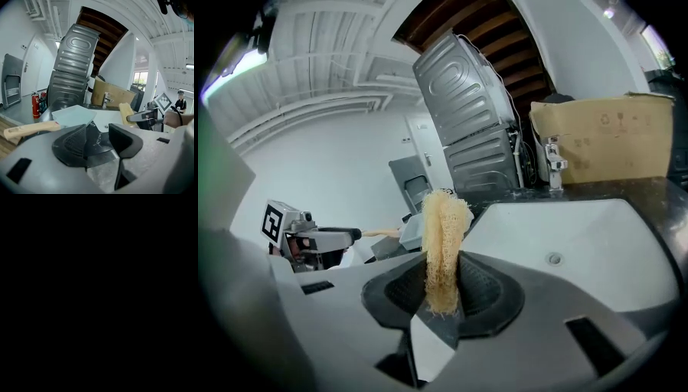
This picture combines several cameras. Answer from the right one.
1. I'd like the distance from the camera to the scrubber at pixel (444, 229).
10 cm, roughly.
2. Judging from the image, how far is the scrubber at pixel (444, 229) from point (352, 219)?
Best guess: 205 cm.
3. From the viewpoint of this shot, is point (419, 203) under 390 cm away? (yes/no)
Yes
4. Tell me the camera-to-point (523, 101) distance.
I'd estimate 147 cm.
